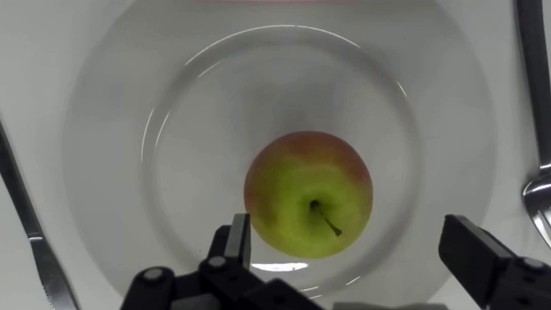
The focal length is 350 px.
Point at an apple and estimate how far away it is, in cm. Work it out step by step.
Location: (307, 188)
Edges: (244, 195), (372, 195)
Size in the image = 372 − 244 = 128 px
True size ≈ 6.3 cm
Depth = focal length × true size ÷ size in the image = 350 × 6.3 ÷ 128 = 17.2 cm
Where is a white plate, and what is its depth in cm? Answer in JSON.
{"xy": [101, 153], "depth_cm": 20.4}
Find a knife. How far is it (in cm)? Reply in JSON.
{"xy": [19, 199], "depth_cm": 22.9}
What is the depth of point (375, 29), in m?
0.20
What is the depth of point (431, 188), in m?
0.23
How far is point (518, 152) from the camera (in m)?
0.24
